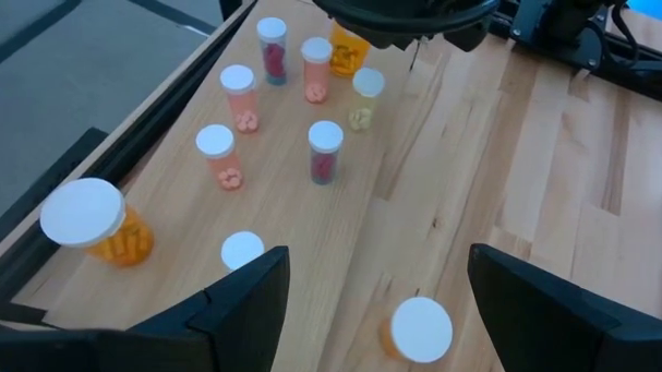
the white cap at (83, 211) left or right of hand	Left.
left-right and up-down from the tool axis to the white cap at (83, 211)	Left 175 millimeters, down 26 millimeters.
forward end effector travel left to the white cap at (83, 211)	105 millimeters.
